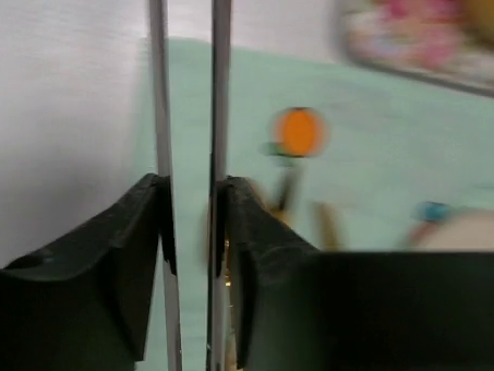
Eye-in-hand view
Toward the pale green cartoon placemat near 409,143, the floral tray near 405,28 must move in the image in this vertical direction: down.
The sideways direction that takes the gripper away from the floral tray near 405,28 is left.
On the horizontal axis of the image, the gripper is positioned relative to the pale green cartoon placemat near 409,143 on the left.
